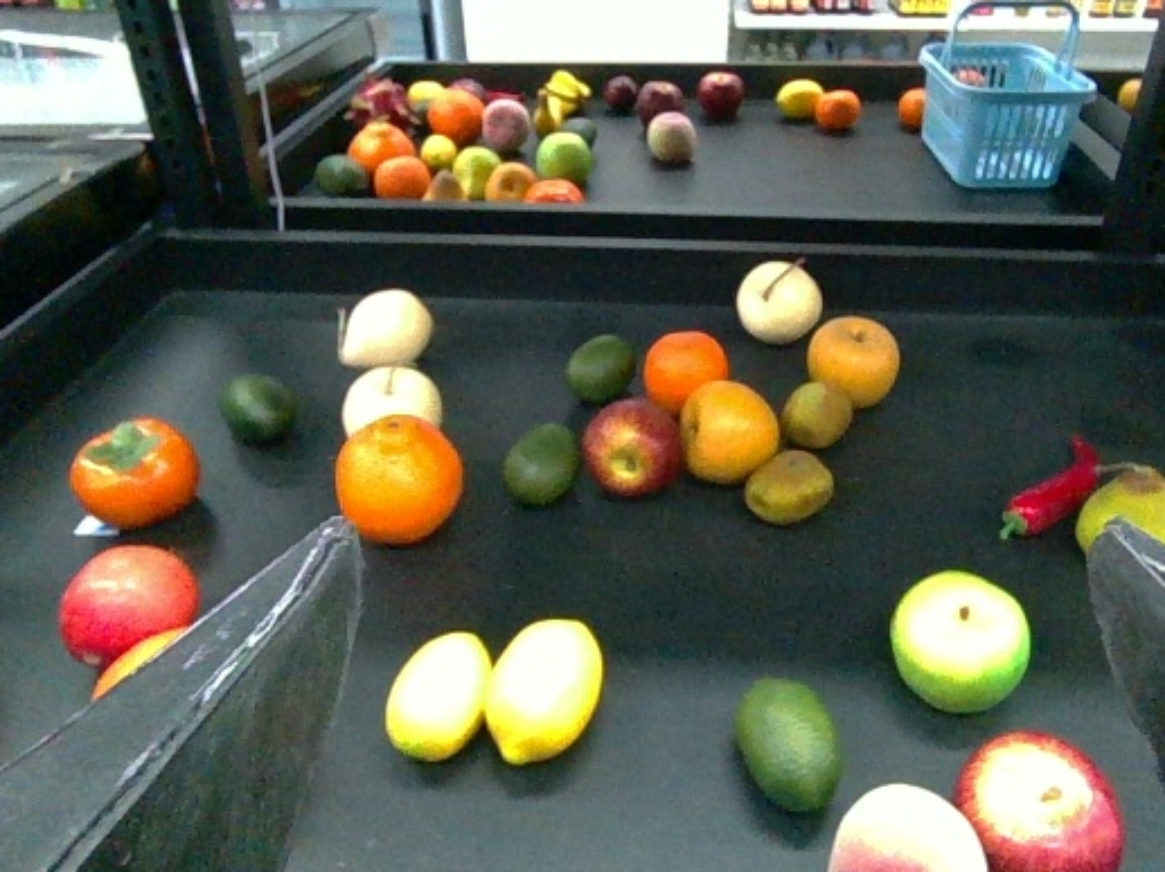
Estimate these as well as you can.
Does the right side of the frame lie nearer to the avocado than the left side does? Yes.
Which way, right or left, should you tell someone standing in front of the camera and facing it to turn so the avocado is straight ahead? Left.
